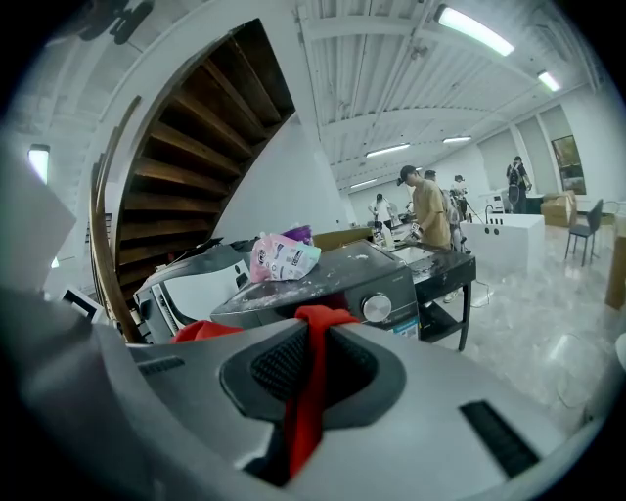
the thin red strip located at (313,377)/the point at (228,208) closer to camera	The thin red strip located at (313,377).
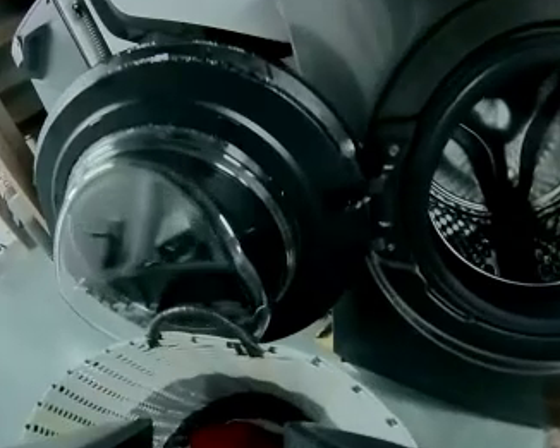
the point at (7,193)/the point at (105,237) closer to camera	The point at (105,237).
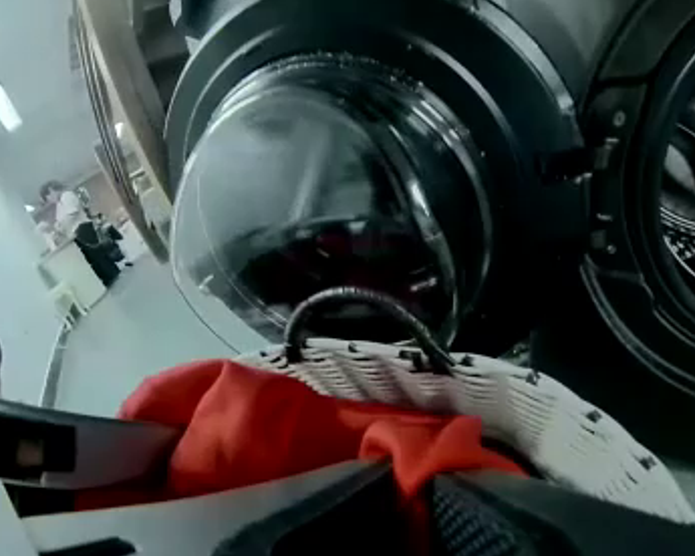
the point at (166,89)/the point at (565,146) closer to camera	The point at (565,146).
